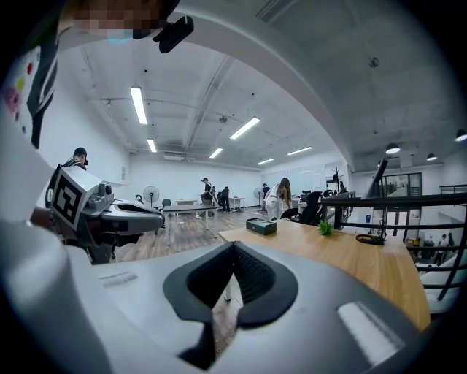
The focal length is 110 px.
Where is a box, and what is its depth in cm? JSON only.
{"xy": [261, 227], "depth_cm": 85.2}
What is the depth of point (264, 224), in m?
0.896
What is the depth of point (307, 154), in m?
5.093
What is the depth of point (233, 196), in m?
6.869
